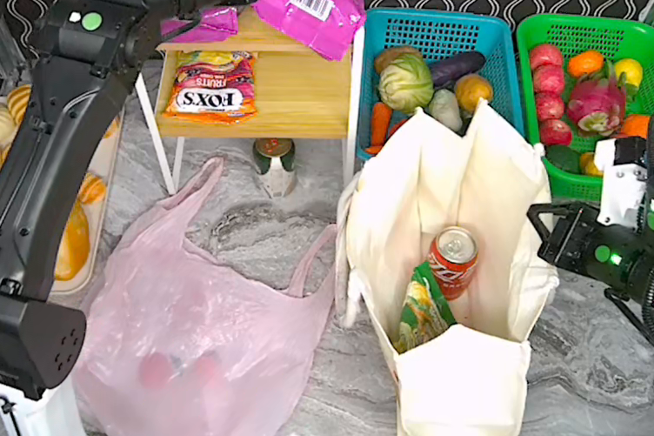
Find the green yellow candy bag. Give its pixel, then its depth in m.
(426, 312), 0.823 m
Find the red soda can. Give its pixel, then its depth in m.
(454, 250), 0.862 m
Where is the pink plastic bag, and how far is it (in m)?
(203, 358), 0.882 m
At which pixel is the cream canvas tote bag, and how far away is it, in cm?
(459, 395), 66.5 cm
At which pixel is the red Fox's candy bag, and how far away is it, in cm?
(216, 87), 94.3 cm
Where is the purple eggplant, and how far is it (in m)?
(443, 73), 1.158 m
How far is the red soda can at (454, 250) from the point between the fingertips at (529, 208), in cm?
15.8
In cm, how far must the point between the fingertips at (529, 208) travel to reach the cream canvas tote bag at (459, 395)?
21.7
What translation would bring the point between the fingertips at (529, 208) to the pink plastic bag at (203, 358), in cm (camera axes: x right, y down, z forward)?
-38.6, 22.1, 15.3
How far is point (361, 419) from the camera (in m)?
0.838
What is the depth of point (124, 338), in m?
0.877
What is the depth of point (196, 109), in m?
0.927
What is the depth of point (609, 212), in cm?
63.0
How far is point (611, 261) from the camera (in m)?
0.597
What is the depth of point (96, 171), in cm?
106.6
